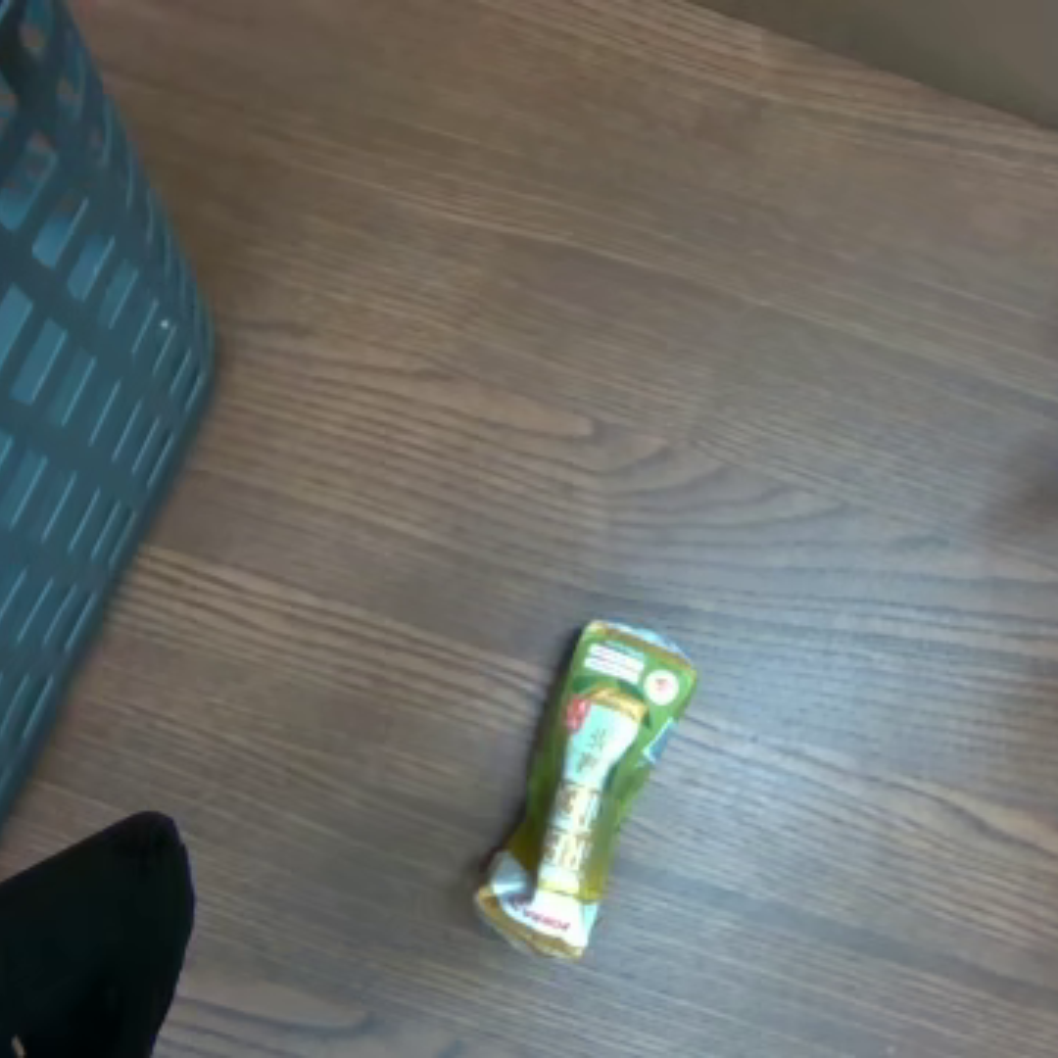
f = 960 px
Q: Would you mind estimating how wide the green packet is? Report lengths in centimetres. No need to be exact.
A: 4 cm.
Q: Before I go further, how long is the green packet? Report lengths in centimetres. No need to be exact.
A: 14 cm.
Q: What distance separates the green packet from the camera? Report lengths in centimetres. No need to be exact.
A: 40 cm.
